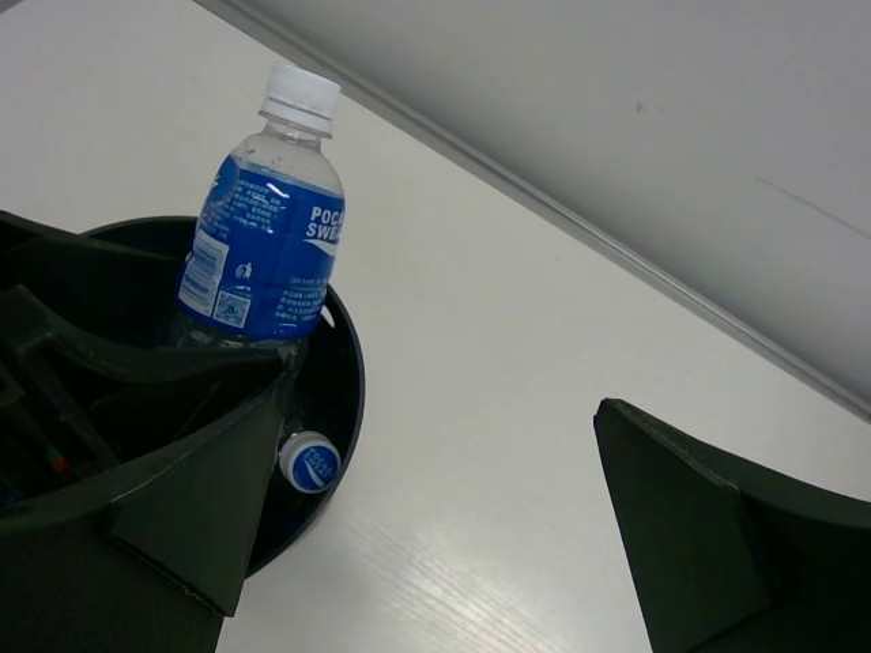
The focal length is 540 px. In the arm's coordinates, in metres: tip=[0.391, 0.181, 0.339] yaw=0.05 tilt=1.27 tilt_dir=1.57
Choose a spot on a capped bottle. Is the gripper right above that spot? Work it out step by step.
Capped bottle: pixel (310, 463)
Spot straight below the gripper: (377, 519)
Error right in the picture ≈ -0.044 m
Error up in the picture ≈ 0.012 m
Picture right, in the arm's axes = (cos(yaw), sin(yaw)) = (cos(0.05), sin(0.05)) = (0.999, 0.050)
Picture up, in the arm's axes = (-sin(yaw), cos(yaw)) = (-0.050, 0.999)
Move = error right × picture right + error up × picture up = -0.044 × (0.999, 0.050) + 0.012 × (-0.050, 0.999) = (-0.045, 0.010) m
New position = tip + move = (0.391, 0.181) + (-0.045, 0.010) = (0.346, 0.191) m
Length of the move = √((-0.045)² + 0.010²) = 0.046 m
Lined up (within 0.02 m)? 0.046 ≥ 0.02, so no
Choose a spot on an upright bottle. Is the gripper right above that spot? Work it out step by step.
Upright bottle: pixel (266, 259)
Spot straight below the gripper: (377, 519)
Error right in the picture ≈ -0.062 m
Error up in the picture ≈ 0.078 m
Picture right, in the arm's axes = (cos(yaw), sin(yaw)) = (cos(0.05), sin(0.05)) = (0.999, 0.050)
Picture up, in the arm's axes = (-sin(yaw), cos(yaw)) = (-0.050, 0.999)
Move = error right × picture right + error up × picture up = -0.062 × (0.999, 0.050) + 0.078 × (-0.050, 0.999) = (-0.066, 0.075) m
New position = tip + move = (0.391, 0.181) + (-0.066, 0.075) = (0.325, 0.256) m
Length of the move = √((-0.066)² + 0.075²) = 0.100 m
Lined up (within 0.02 m)? 0.100 ≥ 0.02, so no
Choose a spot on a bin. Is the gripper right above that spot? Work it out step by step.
Bin: pixel (347, 367)
Spot straight below the gripper: (377, 519)
Error right in the picture ≈ -0.028 m
Error up in the picture ≈ 0.058 m
Picture right, in the arm's axes = (cos(yaw), sin(yaw)) = (cos(0.05), sin(0.05)) = (0.999, 0.050)
Picture up, in the arm's axes = (-sin(yaw), cos(yaw)) = (-0.050, 0.999)
Move = error right × picture right + error up × picture up = -0.028 × (0.999, 0.050) + 0.058 × (-0.050, 0.999) = (-0.031, 0.057) m
New position = tip + move = (0.391, 0.181) + (-0.031, 0.057) = (0.360, 0.238) m
Length of the move = √((-0.031)² + 0.057²) = 0.065 m
Lined up (within 0.02 m)? 0.065 ≥ 0.02, so no
